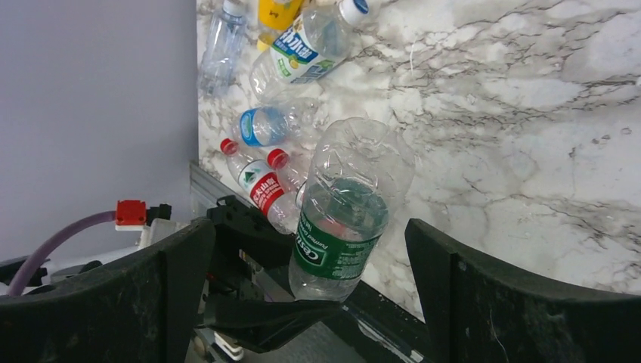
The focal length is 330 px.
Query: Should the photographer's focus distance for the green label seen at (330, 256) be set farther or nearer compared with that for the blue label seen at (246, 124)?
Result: Nearer
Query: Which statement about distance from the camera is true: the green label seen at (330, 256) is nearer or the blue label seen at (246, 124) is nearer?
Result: The green label is nearer
